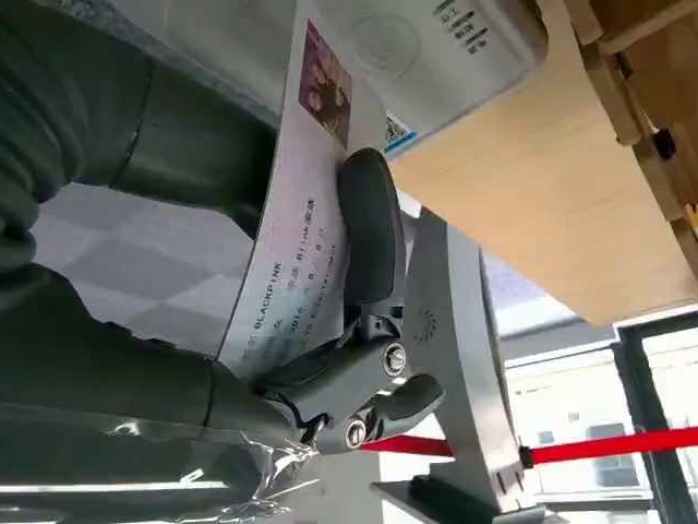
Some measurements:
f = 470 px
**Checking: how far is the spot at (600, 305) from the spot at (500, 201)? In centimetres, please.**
Approx. 27.8 cm.

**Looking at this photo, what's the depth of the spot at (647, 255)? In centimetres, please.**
Approx. 38.8 cm.

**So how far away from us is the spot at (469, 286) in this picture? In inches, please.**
Approx. 55.3 in.

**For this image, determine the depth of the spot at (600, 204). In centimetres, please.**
Approx. 30.4 cm.

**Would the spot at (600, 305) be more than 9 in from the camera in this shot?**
Yes.

